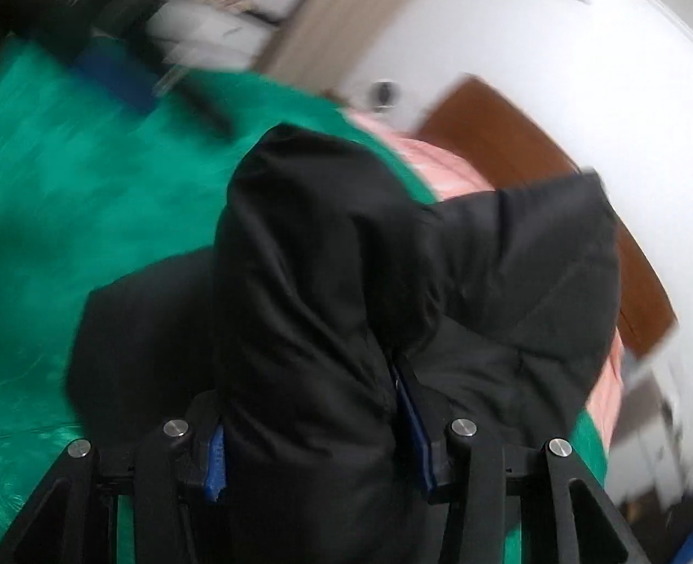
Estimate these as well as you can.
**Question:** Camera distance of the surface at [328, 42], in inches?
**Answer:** Around 62.2 in.

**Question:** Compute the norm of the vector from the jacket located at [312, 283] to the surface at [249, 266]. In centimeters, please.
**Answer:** Around 1.7 cm.

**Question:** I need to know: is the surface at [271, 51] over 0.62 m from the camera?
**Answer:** Yes.

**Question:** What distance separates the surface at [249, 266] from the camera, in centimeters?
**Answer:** Around 8.3 cm.

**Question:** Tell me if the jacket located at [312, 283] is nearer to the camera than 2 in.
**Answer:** No.

